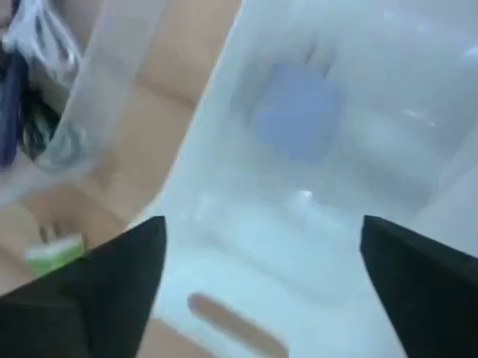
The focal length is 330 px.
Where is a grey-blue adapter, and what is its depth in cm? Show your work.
Position in the image: (299, 112)
Edge pixels: (278, 152), (319, 71)
Apparent size = sqrt((319 - 278)**2 + (152 - 71)**2) = 91 px
Physical size ~ 5.6 cm
Depth = focal length * physical size / apparent size = 330 * 5.6 / 91 = 20.3 cm
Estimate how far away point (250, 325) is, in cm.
23.7
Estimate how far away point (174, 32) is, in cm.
22.6
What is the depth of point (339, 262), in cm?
21.2
